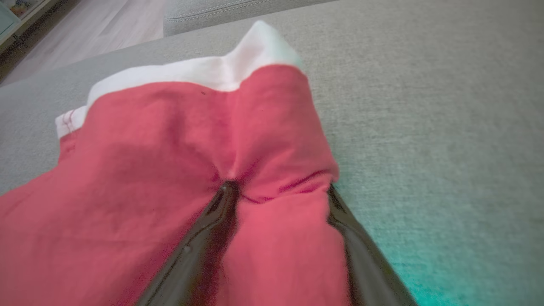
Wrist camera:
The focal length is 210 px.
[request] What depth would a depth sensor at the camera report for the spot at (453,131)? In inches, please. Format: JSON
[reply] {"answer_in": 3.9}
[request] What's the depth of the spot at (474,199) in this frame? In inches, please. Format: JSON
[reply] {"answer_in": 3.3}
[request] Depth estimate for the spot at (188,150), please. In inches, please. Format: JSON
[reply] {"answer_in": 3.6}
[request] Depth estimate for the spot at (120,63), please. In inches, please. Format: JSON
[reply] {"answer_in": 8.5}
